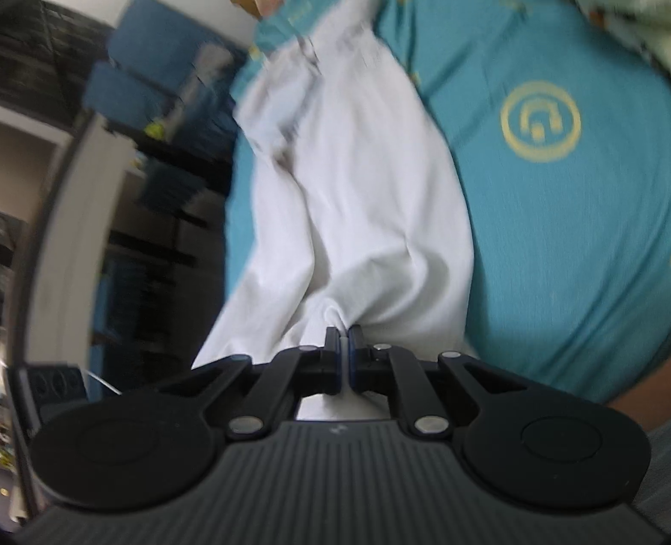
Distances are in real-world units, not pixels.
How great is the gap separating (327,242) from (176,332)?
5.401 feet

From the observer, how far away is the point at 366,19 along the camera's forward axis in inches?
13.39

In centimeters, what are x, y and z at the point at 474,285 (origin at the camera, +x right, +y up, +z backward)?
(10.0, -1.0, -21.6)

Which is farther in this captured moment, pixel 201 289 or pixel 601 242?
pixel 201 289

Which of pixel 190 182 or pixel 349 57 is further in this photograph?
pixel 190 182

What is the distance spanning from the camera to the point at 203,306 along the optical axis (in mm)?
1429

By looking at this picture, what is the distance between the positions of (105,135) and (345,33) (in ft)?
2.428

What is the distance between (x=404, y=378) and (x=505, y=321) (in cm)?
15.3

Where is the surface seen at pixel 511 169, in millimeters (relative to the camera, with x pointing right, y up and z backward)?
(136, 79, -210)

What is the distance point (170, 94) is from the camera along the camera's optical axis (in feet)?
3.885

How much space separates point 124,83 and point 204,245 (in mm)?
943

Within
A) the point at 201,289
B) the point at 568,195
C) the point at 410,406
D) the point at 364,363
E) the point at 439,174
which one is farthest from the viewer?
the point at 201,289

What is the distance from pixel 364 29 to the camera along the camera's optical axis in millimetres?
330

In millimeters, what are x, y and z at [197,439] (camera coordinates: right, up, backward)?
(-27, -33, -52)

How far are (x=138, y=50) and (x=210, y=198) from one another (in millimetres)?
907

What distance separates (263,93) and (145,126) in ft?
3.946

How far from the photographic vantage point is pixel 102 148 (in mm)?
652

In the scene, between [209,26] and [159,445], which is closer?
[159,445]

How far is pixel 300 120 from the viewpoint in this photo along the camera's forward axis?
0.388m

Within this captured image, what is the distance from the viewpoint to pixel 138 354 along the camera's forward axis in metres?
1.449

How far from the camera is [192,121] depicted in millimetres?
999

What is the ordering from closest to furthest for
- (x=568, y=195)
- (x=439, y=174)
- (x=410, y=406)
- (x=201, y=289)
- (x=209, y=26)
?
(x=410, y=406) → (x=568, y=195) → (x=439, y=174) → (x=209, y=26) → (x=201, y=289)

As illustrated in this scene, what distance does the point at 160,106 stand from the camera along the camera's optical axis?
1.170 metres
